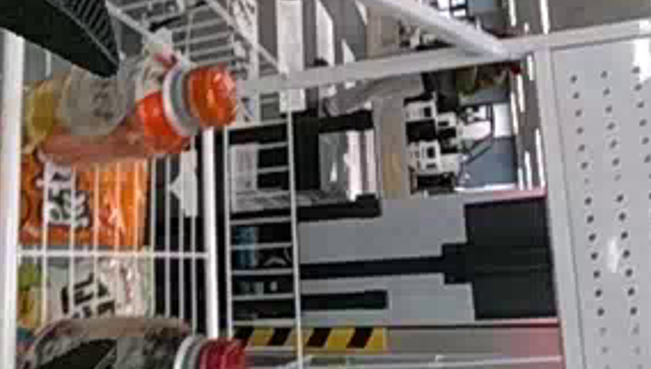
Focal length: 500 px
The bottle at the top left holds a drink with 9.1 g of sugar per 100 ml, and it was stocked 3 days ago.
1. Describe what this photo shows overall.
The view is turned on its side and shows white wire racks, with bottles and packets along the left. Behind the racks is a blurry indoor area with grey and black equipment and bright lights. A white panel with rows of small holes runs down the right side.
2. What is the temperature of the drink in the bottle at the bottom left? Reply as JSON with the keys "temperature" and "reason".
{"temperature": null, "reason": "The photo can't show how warm or cold the drink is."}
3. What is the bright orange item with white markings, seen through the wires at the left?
It looks like an orange packet with white markings.
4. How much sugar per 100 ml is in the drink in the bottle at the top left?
The drink has 9.1 g of sugar per 100 ml.
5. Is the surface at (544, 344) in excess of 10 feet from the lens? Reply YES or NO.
NO
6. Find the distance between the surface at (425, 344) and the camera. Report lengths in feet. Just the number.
6.6
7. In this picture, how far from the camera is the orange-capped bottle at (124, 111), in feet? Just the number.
1.0
